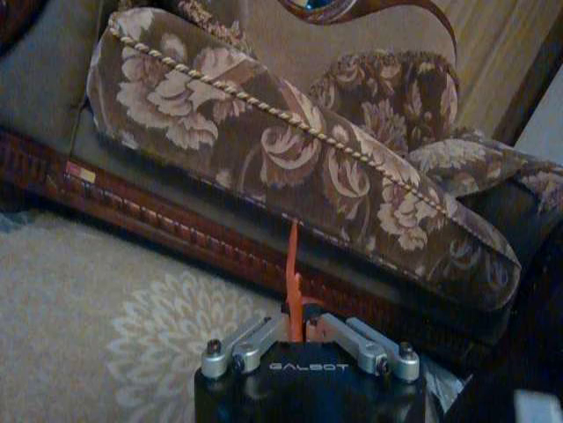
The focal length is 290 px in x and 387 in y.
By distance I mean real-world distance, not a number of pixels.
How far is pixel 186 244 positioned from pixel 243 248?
5.71 inches

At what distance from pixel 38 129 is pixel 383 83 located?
4.170 feet

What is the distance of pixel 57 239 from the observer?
26.26 inches

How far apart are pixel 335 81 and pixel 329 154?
712 mm

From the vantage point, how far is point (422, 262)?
80.2 cm

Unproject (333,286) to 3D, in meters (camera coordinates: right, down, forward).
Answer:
(0.152, 0.167, 0.882)

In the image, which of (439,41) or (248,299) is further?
(439,41)

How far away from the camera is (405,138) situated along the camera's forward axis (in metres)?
1.393

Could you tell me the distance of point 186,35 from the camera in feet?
1.868

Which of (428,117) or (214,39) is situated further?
(428,117)

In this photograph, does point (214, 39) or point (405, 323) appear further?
point (405, 323)

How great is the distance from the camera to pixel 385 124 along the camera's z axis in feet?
4.389

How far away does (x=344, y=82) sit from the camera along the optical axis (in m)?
1.277

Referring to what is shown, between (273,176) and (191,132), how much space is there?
184 mm

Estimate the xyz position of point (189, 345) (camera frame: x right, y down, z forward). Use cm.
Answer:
(-21.1, 21.7, 63.4)

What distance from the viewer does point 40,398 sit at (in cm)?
44.5

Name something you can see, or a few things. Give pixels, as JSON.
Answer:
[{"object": "red film", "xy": [292, 280]}]

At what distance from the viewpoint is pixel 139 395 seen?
0.512 meters
